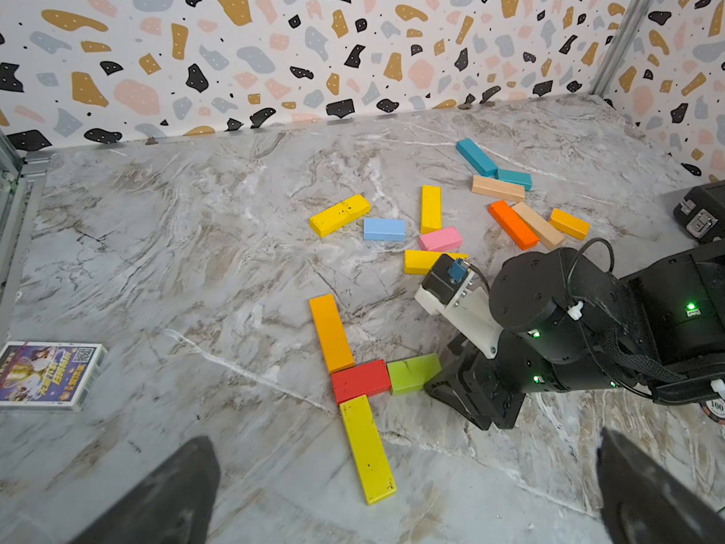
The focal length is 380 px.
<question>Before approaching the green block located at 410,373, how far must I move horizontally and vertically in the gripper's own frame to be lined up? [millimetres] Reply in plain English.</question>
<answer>The in-plane displacement from the gripper axis to the green block located at 410,373 amounts to 5 millimeters to the right and 228 millimeters down.</answer>
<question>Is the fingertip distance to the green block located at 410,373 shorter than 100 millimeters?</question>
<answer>nope</answer>
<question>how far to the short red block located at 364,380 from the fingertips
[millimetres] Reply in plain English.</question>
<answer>The short red block located at 364,380 lies roughly 332 millimeters from the fingertips.</answer>
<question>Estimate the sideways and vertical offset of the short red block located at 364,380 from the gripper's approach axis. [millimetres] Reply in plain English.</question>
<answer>The in-plane displacement from the gripper axis to the short red block located at 364,380 amounts to 44 millimeters to the left and 226 millimeters down.</answer>
